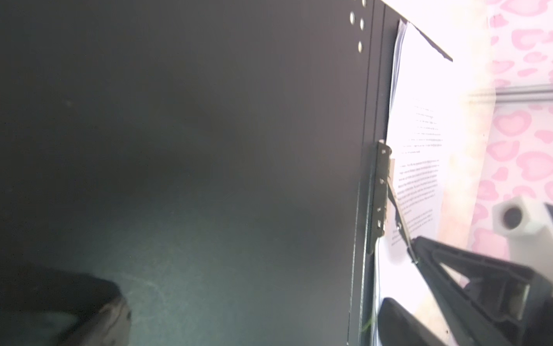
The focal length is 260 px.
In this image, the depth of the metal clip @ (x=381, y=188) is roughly 0.25 metres.
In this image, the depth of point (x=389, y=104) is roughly 0.25 metres.
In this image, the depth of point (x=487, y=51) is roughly 0.59 metres.
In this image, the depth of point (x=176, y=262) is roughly 0.11 metres.
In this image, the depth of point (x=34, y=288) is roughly 0.07 metres.
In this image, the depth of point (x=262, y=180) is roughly 0.14 metres.
